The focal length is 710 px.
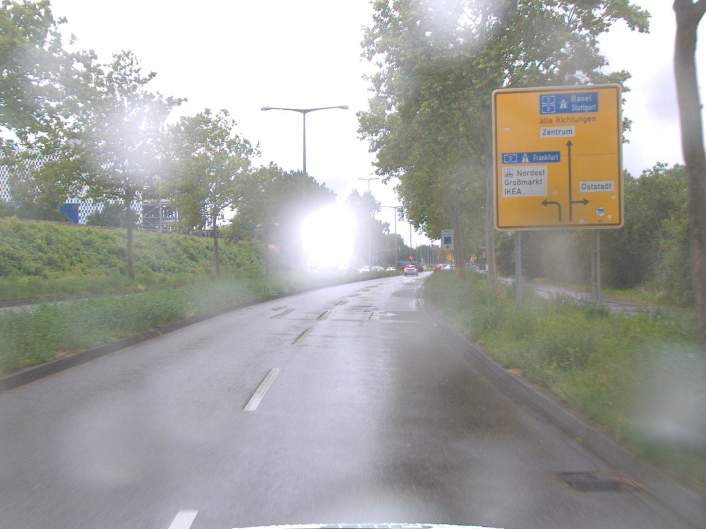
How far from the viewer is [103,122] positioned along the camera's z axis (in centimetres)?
3625

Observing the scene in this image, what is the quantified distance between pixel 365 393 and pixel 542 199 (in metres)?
9.60

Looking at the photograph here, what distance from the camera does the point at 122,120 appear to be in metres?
34.6

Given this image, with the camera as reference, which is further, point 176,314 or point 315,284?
point 315,284

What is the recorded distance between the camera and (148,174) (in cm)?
4025

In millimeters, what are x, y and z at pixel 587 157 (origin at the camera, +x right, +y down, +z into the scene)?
(5312, -2313, 16267)

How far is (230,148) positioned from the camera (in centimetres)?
5336

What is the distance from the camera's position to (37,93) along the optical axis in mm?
22411

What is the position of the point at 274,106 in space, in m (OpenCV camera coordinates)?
(-4.69, -8.91, 42.16)

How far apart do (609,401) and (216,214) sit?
49965 millimetres

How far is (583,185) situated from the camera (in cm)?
1629

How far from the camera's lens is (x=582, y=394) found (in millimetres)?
7044

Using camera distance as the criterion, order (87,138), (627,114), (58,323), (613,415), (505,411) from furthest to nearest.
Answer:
1. (87,138)
2. (627,114)
3. (58,323)
4. (505,411)
5. (613,415)

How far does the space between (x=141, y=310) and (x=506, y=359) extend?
276 inches

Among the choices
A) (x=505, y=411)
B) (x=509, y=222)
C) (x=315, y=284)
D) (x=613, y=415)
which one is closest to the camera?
(x=613, y=415)

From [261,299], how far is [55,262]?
1475 inches

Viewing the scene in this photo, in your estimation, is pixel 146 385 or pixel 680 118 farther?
pixel 680 118

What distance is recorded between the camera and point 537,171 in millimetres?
16404

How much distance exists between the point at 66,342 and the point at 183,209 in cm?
4232

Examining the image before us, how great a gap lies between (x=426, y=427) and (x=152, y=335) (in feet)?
21.7

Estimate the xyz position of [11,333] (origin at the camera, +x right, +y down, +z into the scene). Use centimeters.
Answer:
(-423, 82, 874)

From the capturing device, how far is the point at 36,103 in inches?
856

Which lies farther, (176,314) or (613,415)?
(176,314)
